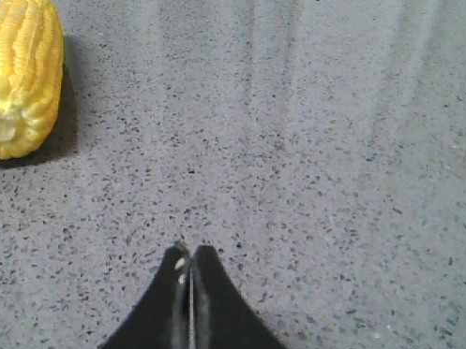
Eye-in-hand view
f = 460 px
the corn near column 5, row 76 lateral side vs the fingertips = left
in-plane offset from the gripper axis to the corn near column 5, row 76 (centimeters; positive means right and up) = [-7.9, 3.3]
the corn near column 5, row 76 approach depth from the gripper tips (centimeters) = 10.2
